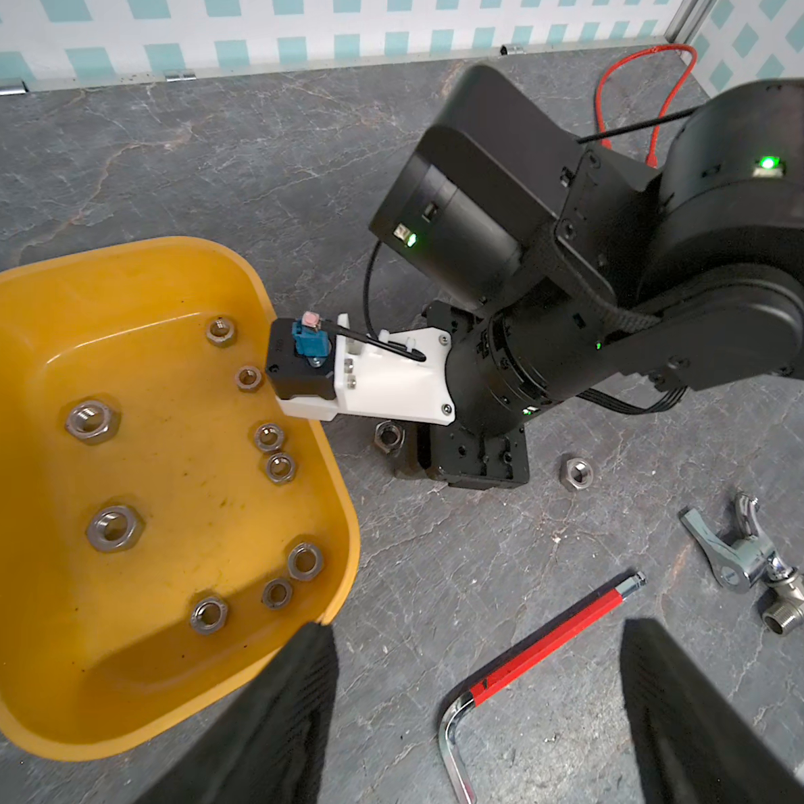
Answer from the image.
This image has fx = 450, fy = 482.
Estimate depth: the shallow yellow-orange plastic tray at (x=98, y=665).
Approximately 0.250 metres.
lateral delta fingertips to the shallow yellow-orange plastic tray
Left 0.206 metres.
